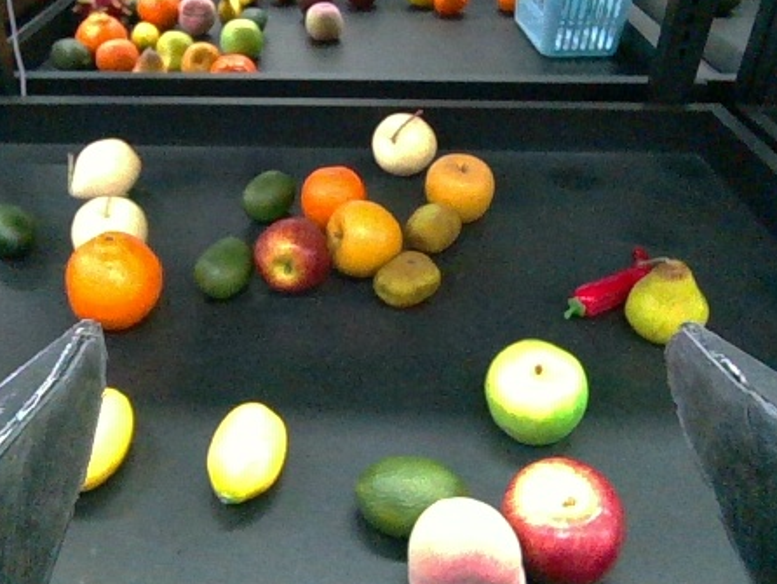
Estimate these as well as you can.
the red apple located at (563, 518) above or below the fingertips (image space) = below
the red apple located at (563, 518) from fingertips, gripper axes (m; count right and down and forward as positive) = [0.150, 0.347, 0.212]
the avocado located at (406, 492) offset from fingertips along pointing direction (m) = 0.248
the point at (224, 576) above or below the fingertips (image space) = below
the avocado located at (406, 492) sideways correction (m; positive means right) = 0.051
